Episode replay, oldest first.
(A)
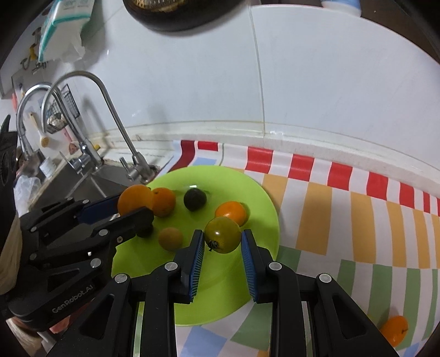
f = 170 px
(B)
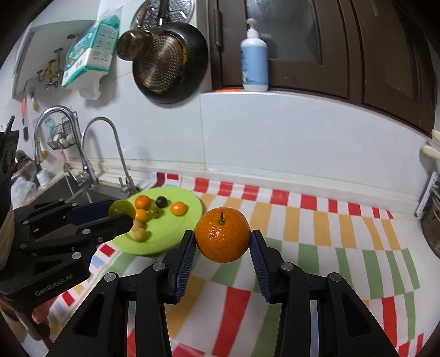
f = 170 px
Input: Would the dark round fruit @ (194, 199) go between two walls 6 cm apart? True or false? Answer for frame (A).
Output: True
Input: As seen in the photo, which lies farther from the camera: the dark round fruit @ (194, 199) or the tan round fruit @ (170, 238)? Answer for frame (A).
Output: That's the dark round fruit.
